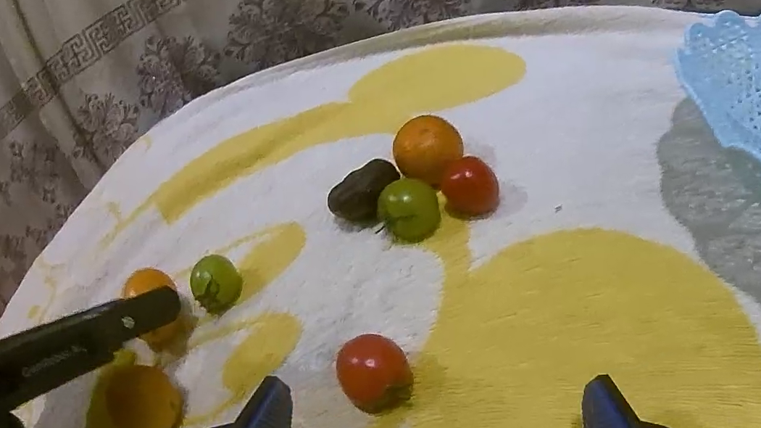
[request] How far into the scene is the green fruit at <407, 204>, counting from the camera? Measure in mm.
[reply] 206 mm
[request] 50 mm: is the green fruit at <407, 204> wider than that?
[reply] No
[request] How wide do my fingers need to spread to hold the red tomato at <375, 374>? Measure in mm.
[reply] 26 mm
